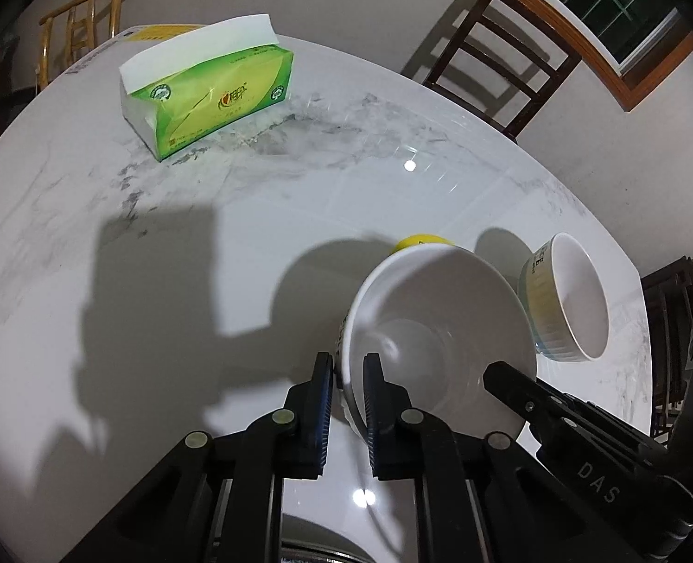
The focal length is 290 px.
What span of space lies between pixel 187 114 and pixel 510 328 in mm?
252

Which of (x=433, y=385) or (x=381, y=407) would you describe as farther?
(x=433, y=385)

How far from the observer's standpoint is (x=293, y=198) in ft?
0.641

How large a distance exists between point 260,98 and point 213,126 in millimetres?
49

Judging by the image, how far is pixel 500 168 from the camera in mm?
312

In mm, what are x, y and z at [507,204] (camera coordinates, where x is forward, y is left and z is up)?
(283, -185, 90)

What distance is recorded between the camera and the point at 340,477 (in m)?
0.137

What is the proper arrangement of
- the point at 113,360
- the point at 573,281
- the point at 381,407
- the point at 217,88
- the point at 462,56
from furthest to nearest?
the point at 462,56
the point at 573,281
the point at 217,88
the point at 113,360
the point at 381,407

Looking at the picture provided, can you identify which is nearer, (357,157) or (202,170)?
(202,170)

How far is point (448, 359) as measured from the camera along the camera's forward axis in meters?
0.167

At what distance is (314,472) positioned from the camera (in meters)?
0.063

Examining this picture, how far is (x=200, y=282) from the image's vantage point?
154 millimetres

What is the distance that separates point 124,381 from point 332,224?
0.170m

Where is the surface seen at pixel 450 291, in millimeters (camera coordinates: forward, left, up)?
(157, -60, -5)

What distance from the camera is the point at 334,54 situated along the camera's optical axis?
0.305 meters

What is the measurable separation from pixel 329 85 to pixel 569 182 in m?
1.222

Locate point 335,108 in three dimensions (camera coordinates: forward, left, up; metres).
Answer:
(0.250, 0.012, 0.175)

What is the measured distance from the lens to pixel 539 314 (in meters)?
0.179

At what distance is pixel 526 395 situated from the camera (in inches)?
4.29

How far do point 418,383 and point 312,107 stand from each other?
0.259 m

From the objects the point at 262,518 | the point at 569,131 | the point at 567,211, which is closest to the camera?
the point at 262,518

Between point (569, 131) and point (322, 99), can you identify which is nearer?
point (322, 99)
